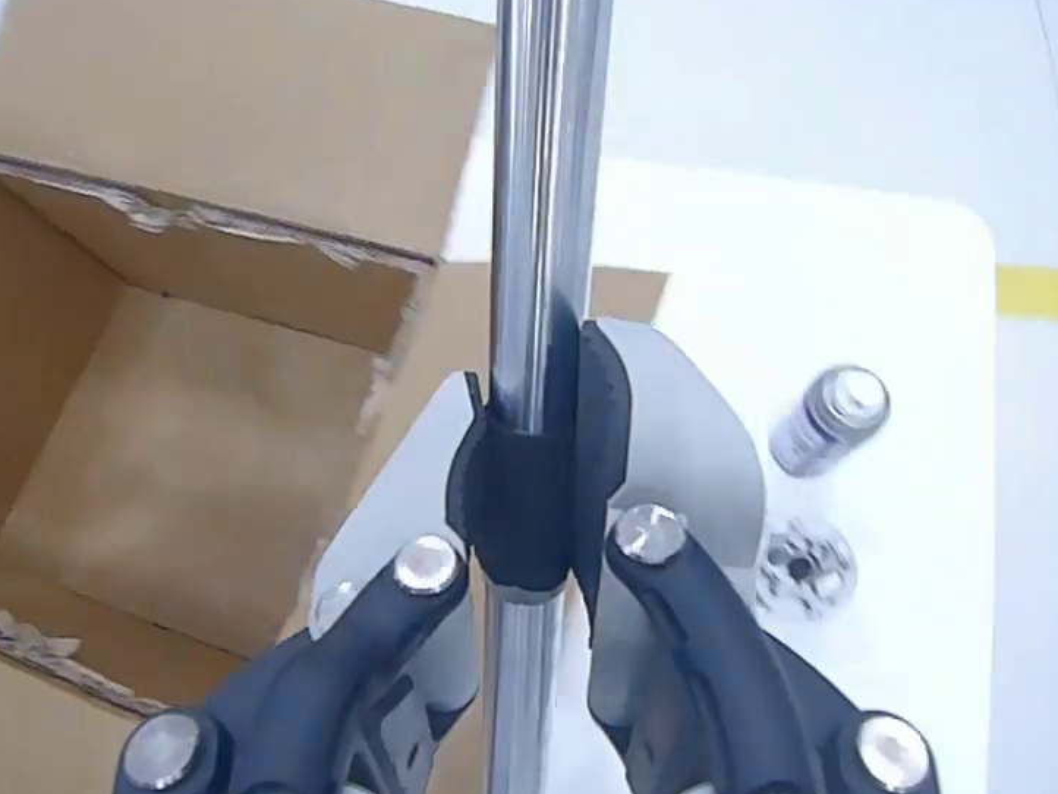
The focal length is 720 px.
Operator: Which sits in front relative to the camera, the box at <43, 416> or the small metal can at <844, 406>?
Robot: the small metal can
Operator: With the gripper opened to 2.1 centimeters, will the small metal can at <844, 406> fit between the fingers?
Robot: no
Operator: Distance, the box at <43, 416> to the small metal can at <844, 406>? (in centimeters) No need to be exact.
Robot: 53 centimeters
